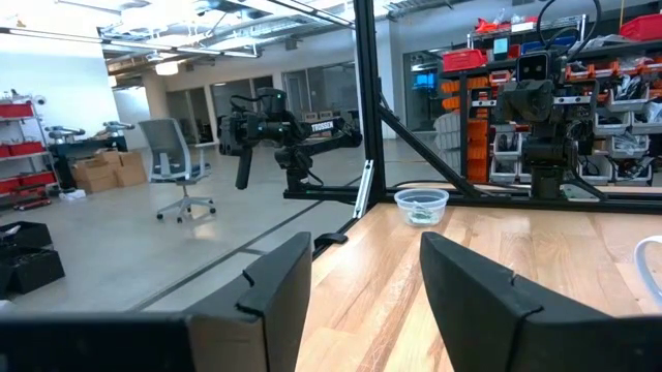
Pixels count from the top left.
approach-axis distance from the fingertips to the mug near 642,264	18 cm
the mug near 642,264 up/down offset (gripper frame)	Down by 13 cm
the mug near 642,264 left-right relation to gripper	Right
